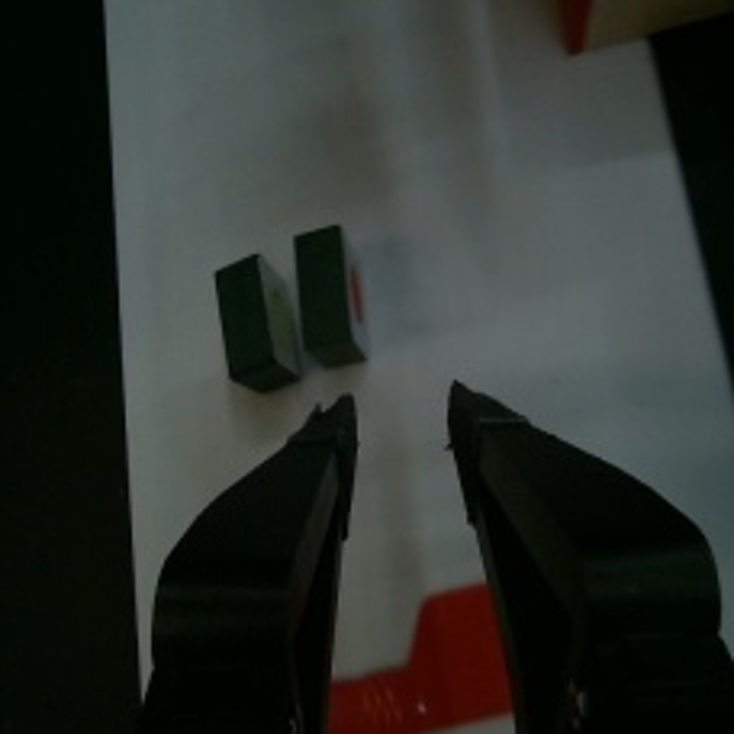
Which one is less deep in the scene, the spot at (33, 320) or the spot at (387, 410)?

spot at (387, 410)

What's the range from the camera to the spot at (78, 104)? In millimetres, please. Digits only.

286

From where this photo was taken, how far away is the spot at (619, 410)? In millimetres, please. Digits only.

209

Less than 160 millimetres between the lens and the spot at (368, 307)? True or false?

False

Find the depth of the spot at (700, 677). In millimetres, please. Digits only.

67

Say the depth of the spot at (149, 62). In millimetres, please. Digits only.

281

Determine the distance from the spot at (78, 104) to the spot at (33, 320). In millimetres, please. Digits only.

95

In three-dimensional space, how far apart are the spot at (700, 677) and the spot at (368, 307)? In millimetres, please. Digits only.

183

